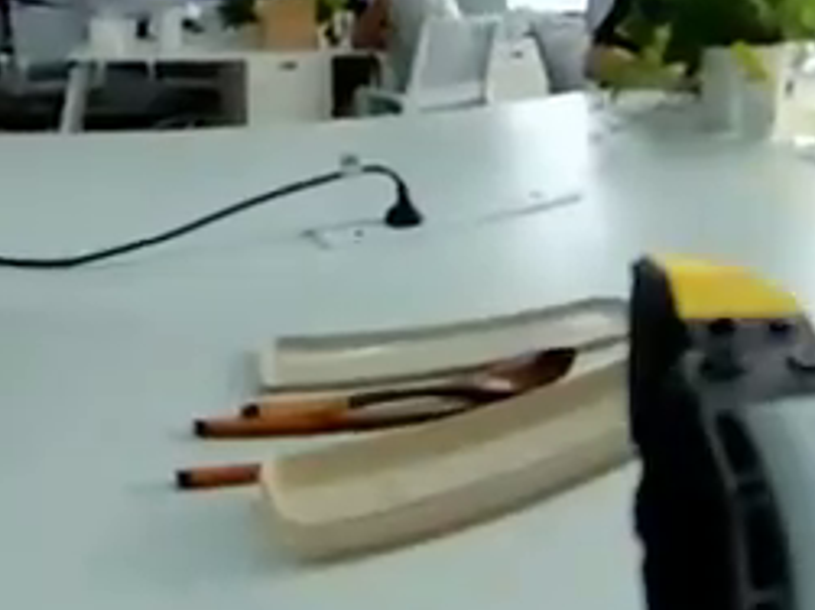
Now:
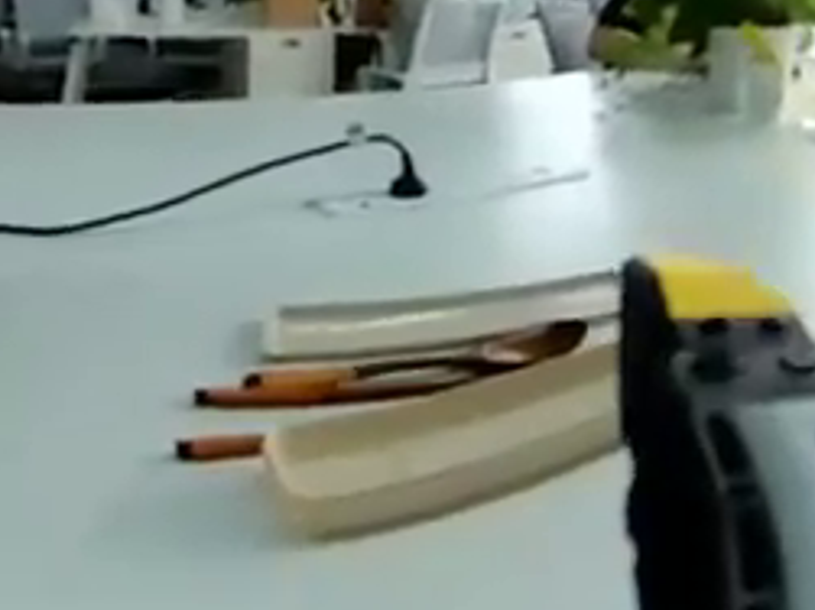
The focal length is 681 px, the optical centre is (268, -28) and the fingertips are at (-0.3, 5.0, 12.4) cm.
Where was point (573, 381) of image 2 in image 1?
[560, 409]
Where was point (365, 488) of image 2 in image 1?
[359, 513]
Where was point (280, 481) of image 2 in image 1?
[276, 508]
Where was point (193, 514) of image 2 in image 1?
[189, 540]
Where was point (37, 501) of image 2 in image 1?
[40, 528]
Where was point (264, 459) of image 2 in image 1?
[260, 486]
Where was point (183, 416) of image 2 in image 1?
[182, 447]
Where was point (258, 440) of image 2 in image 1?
[255, 469]
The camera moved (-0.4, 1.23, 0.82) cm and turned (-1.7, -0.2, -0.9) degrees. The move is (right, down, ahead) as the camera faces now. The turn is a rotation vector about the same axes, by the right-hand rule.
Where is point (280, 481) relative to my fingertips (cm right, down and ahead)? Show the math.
In image 1: (276, 508)
Lens distortion: too large to triangulate
Depth ≈ 19.8 cm
Right of the camera ≈ 0.5 cm
Down from the camera ≈ 18.7 cm
From the fingertips = (right, down, depth) - fingertips = (0.5, 18.7, 19.8) - (-0.3, 5.0, 12.4) = (0.8, 13.7, 7.4) cm
Would the fingertips close on that exact spot? no
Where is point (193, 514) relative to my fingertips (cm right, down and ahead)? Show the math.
In image 1: (189, 540)
Lens distortion: too large to triangulate
Depth ≈ 19.7 cm
Right of the camera ≈ -2.9 cm
Down from the camera ≈ 20.7 cm
From the fingertips = (right, down, depth) - fingertips = (-2.9, 20.7, 19.7) - (-0.3, 5.0, 12.4) = (-2.6, 15.7, 7.3) cm
Would the fingertips close on that exact spot? no
